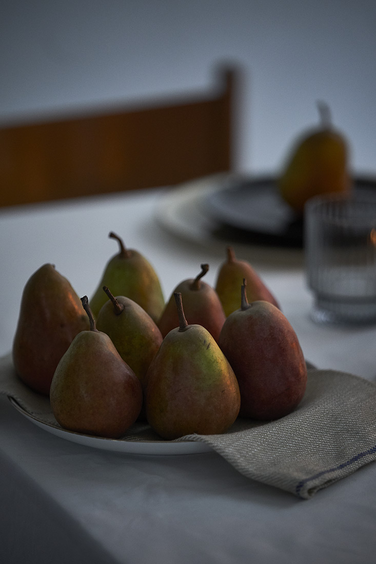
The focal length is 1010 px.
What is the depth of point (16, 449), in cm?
80.8
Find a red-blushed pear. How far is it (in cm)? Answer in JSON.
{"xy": [191, 383], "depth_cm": 76.9}
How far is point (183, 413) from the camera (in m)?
0.769
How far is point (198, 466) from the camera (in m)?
0.788
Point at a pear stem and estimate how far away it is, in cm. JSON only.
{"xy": [180, 311], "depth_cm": 78.0}
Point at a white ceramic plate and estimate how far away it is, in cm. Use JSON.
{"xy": [119, 443], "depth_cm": 76.1}
